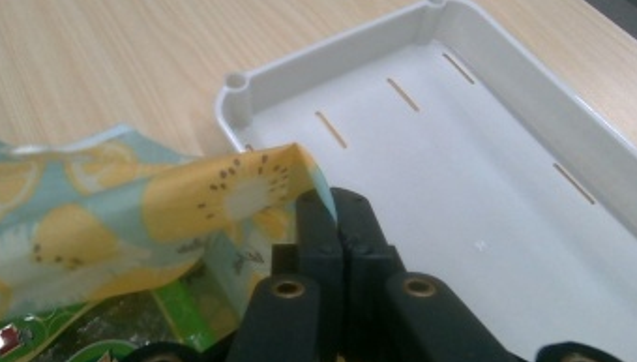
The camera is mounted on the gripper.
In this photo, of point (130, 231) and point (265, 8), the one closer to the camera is point (130, 231).
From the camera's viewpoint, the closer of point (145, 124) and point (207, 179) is point (207, 179).
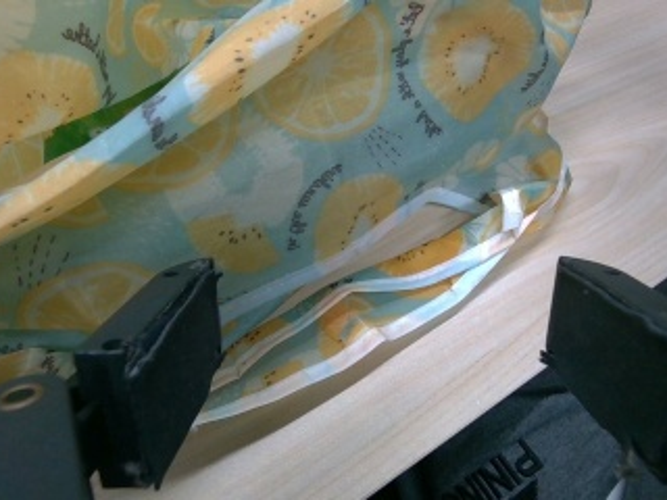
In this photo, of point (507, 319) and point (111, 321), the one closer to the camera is point (111, 321).
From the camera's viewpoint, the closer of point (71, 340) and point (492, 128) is point (71, 340).
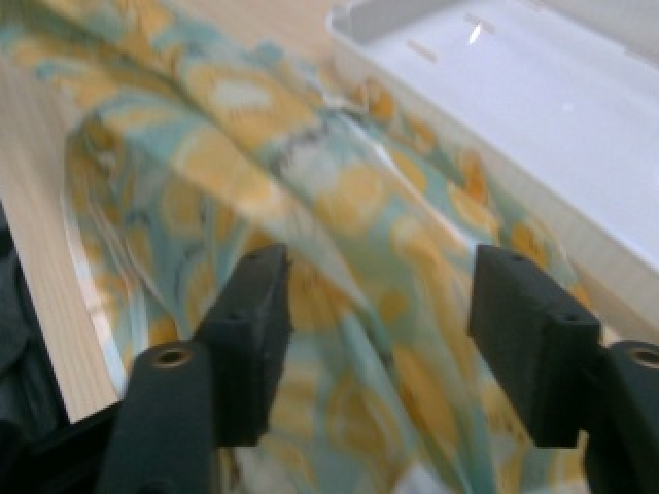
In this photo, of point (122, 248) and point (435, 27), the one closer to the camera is point (122, 248).
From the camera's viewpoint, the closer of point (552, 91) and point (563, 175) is point (563, 175).
